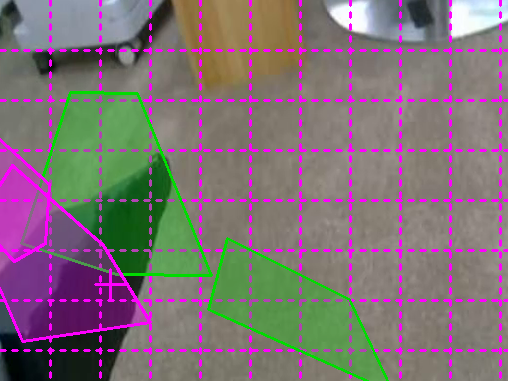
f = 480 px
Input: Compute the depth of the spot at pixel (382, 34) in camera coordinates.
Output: It's roughly 0.937 metres from the lens.
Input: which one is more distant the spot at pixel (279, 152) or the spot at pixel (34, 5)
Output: The more distant is the spot at pixel (34, 5).
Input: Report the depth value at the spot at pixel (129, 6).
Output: Roughly 1.140 metres from the viewpoint.
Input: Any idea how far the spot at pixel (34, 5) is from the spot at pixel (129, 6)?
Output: Just about 0.219 metres.
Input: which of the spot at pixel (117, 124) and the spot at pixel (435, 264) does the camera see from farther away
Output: The spot at pixel (117, 124) is the farther one.
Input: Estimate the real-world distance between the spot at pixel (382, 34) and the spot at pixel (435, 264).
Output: roughly 0.476 metres
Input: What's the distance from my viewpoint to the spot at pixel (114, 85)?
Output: Around 1.137 metres.
